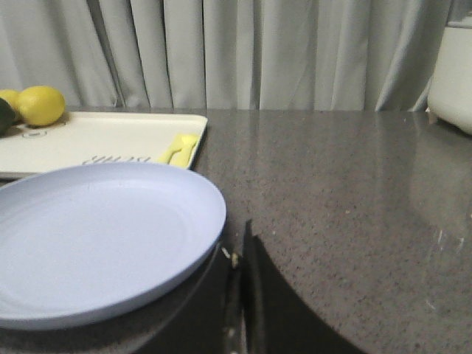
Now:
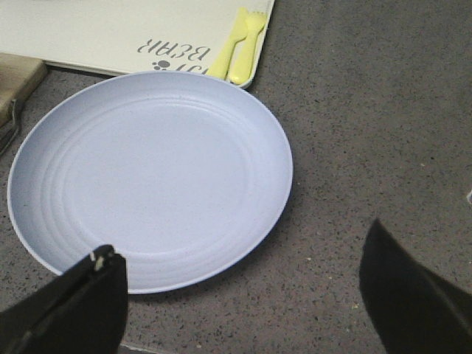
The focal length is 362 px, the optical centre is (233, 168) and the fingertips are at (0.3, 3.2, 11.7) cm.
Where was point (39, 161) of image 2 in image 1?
out of view
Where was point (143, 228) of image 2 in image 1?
[73, 283]
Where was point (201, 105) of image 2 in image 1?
[140, 187]
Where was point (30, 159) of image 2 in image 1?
out of view
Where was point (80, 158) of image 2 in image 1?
[10, 237]
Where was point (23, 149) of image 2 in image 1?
out of view
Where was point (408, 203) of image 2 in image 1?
[340, 237]
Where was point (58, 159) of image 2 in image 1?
out of view
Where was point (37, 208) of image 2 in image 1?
out of view
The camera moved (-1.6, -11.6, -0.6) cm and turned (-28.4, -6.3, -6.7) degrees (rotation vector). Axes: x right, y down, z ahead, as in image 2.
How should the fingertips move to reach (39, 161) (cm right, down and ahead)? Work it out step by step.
Match in image 1: out of view, so can't triangulate
Depth: about 30.8 cm
Right of the camera: about -16.3 cm
Down from the camera: about -0.6 cm
From the fingertips = (right, down, depth) - fingertips = (-16.3, -0.6, 30.8) - (0.3, 3.2, 11.7) = (-16.6, -3.8, 19.1) cm
Between the fingers? no
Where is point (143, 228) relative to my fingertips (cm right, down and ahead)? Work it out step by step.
Match in image 1: (73, 283)
Lens distortion: small
Corrected for the turn = (73, 283) rotated by (28.4, 6.3, 6.7) degrees = (120, 82)
Parallax in y = 82 - 228 = -146 px
Pixels from centre = 82 - 168 = -86 px
Depth = (focal length * move down - pixels from centre * move ahead) / parallax = (362 * (-11.6) - (-86) * (-0.6)) / (-146) = (-4199.2 - 51.6) / (-146) = -4250.8 / (-146) = 29.1 cm
Right of the camera = (x - centre x) * depth / focal length = (143 - 233) * 29.1 / 362 = -7.2 cm
Down from the camera = (y - centre y) * depth / focal length = (228 - 168) * 29.1 / 362 = 4.8 cm
From the fingertips = (right, down, depth) - fingertips = (-7.2, 4.8, 29.1) - (0.3, 3.2, 11.7) = (-7.5, 1.6, 17.4) cm
Between the fingers? no
